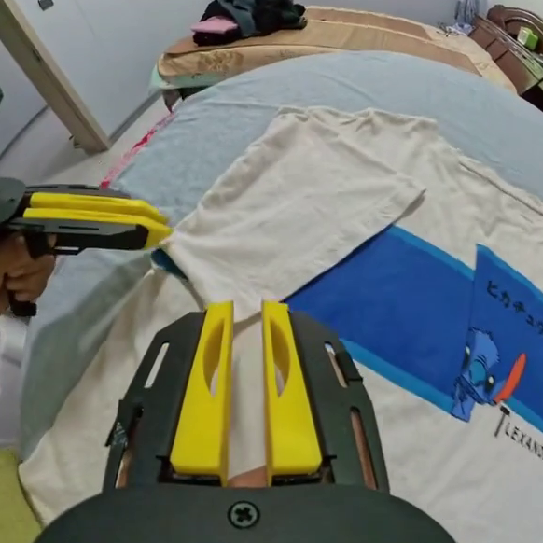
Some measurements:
Input: Which is at less depth: the spot at pixel (240, 396) or the spot at pixel (76, 172)?
Output: The spot at pixel (240, 396).
Input: The spot at pixel (402, 320) and the spot at pixel (329, 168): distance, in cm?
Output: 18.3 cm.
Input: which one is more distant the spot at pixel (155, 113) or the spot at pixel (402, 320)
Output: The spot at pixel (155, 113).
